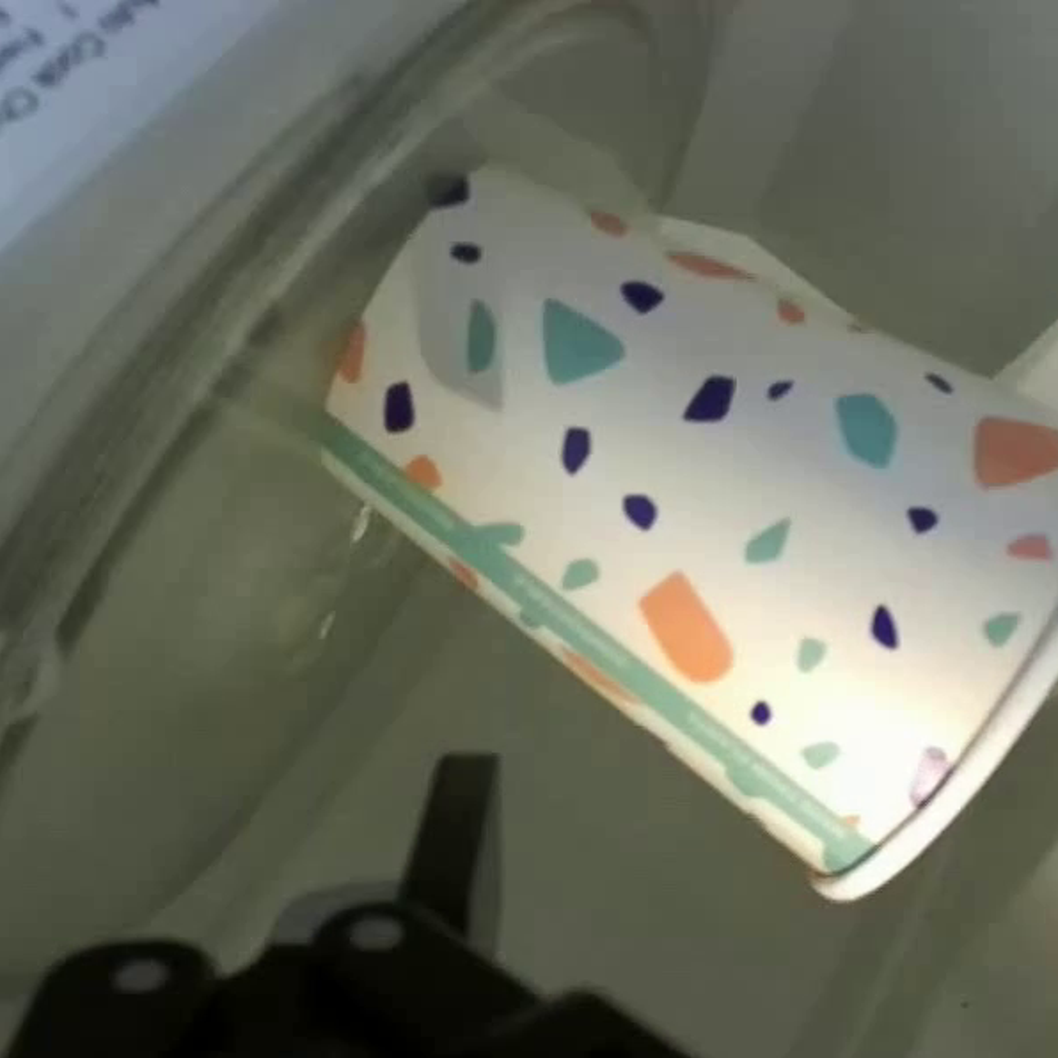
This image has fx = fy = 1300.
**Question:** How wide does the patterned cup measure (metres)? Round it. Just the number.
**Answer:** 0.07

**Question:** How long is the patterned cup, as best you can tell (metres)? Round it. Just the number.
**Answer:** 0.12

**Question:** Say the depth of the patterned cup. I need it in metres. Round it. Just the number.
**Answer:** 0.18

